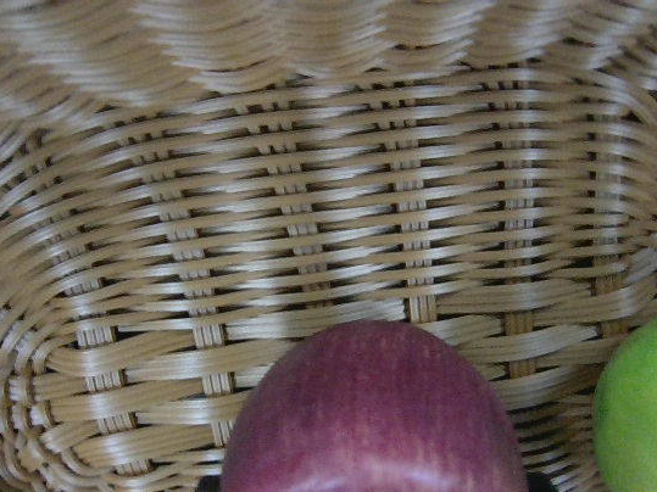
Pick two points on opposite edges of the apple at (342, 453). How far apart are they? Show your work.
True size ≈ 7.0 cm
Edges: (226, 453), (518, 453)
Apparent size = 518 − 226 = 292 px
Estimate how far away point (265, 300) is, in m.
0.169
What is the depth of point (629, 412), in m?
0.158
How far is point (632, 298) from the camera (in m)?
0.182
